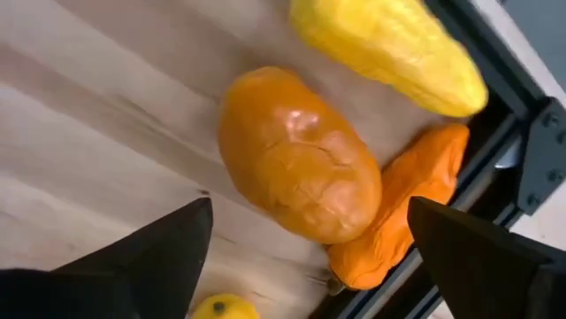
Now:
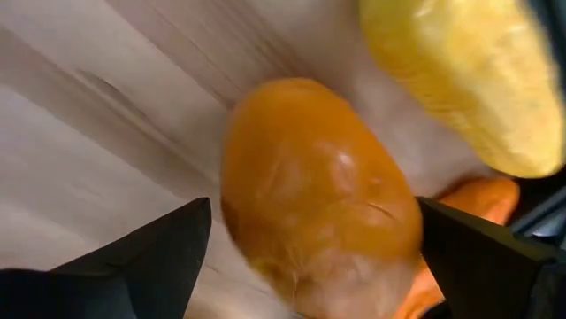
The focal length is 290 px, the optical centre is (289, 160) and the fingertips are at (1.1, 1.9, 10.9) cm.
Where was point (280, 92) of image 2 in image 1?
[245, 81]
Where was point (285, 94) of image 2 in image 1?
[248, 81]
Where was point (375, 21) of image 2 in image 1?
[298, 15]
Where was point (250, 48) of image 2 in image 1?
[223, 55]
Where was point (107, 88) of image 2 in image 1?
[129, 104]
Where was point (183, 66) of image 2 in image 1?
[178, 78]
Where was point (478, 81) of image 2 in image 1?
[379, 40]
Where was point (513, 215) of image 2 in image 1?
[469, 153]
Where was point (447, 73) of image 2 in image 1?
[353, 39]
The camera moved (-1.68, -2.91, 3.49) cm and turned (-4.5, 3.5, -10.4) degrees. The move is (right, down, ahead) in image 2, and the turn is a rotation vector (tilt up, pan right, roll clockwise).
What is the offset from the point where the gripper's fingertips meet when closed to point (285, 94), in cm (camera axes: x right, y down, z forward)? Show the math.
Match in image 1: (248, 81)
Lens distortion: small
Corrected for the turn = (248, 81) rotated by (4.5, -3.5, 10.4) degrees = (246, 47)
Shift in y = 47 - 94 = -47 px
Pixels from centre = 47 - 160 = -113 px
Depth = (focal length * move down - pixels from centre * move ahead) / shift = (290 * (-2.91) - (-113) * 3.49) / (-47) = (-843.9 - (-394.37)) / (-47) = -449.53 / (-47) = 9.6 cm
Right of the camera = (x - centre x) * depth / focal length = (285 - 289) * 9.6 / 290 = -0.1 cm
Down from the camera = (y - centre y) * depth / focal length = (94 - 160) * 9.6 / 290 = -2.2 cm
From the fingertips = (right, down, depth) - fingertips = (-0.1, -2.2, 9.6) - (1.1, 1.9, 10.9) = (-1.2, -4.1, -1.3) cm
Would the fingertips close on that exact spot? no
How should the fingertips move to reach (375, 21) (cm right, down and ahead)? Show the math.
Match in image 1: (298, 15)
Lens distortion: small
Corrected for the turn = (298, 15) rotated by (4.5, -3.5, 10.4) degrees = (310, -11)
Shift in x = 310 - 375 = -65 px
Pixels from centre = 310 - 289 = 21 px
Depth = (focal length * move right - pixels from centre * move ahead) / shift = (290 * (-1.68) - 21 * 3.49) / (-65) = (-487.2 - 73.29) / (-65) = -560.49 / (-65) = 8.6 cm
Right of the camera = (x - centre x) * depth / focal length = (375 - 289) * 8.6 / 290 = 2.6 cm
Down from the camera = (y - centre y) * depth / focal length = (21 - 160) * 8.6 / 290 = -4.1 cm
From the fingertips = (right, down, depth) - fingertips = (2.6, -4.1, 8.6) - (1.1, 1.9, 10.9) = (1.5, -6.0, -2.3) cm
Would the fingertips close on that exact spot? no
